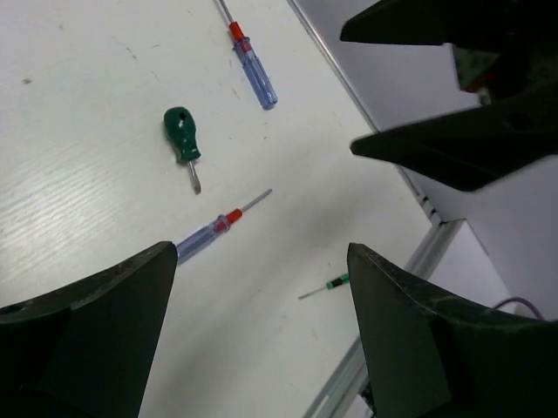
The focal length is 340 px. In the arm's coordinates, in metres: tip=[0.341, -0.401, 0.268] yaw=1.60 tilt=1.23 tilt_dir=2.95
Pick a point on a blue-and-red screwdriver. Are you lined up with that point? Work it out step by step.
Blue-and-red screwdriver: at (253, 67)
Going straight down, the gripper lands at: (142, 284)
Error right in the picture: about 0.107 m
Error up in the picture: about 0.290 m
Picture right, in the arm's axes = (cos(yaw), sin(yaw)) = (cos(1.60), sin(1.60)) = (-0.029, 1.000)
Picture up, in the arm's axes = (-sin(yaw), cos(yaw)) = (-1.000, -0.029)
Move = error right * picture right + error up * picture up = 0.107 * (-0.029, 1.000) + 0.290 * (-1.000, -0.029) = (-0.293, 0.099) m
Target = tip + move = (0.341, -0.401) + (-0.293, 0.099) = (0.048, -0.302) m
Distance to move = sqrt((-0.293)^2 + 0.099^2) = 0.309 m
Lined up (within 0.02 m)? 0.309 >= 0.02, so no
